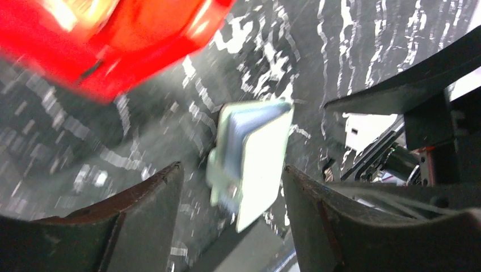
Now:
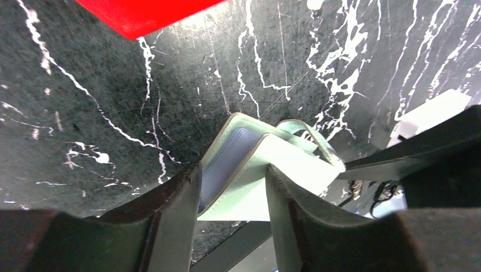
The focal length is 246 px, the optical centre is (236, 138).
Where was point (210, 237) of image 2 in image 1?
[201, 237]
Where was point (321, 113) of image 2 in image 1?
hidden
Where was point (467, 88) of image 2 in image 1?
hidden
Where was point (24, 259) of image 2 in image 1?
on the gripper
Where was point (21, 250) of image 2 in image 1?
on the gripper
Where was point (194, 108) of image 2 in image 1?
[164, 131]
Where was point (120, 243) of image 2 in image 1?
on the gripper
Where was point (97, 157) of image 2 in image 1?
[99, 175]
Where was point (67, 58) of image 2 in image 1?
[74, 110]
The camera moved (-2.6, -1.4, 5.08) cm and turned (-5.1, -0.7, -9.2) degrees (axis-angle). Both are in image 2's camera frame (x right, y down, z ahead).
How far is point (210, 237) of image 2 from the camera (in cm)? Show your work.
In image 1: (201, 237)
Lens distortion: small
With the camera's turn undone = (201, 237) rotated by (5.1, 0.7, 9.2) degrees = (192, 206)
Parallax in y = 206 - 237 = -31 px
Pixels from centre = 206 - 138 = 68 px
Depth = (focal length × move down - pixels from centre × move ahead) / parallax = (246 × (-1.4) - 68 × 5.08) / (-31) = (-344.4 - 345.44) / (-31) = -689.84 / (-31) = 22.3 cm
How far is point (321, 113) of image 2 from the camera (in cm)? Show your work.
In image 1: hidden, so can't triangulate
Depth ≈ 19.2 cm
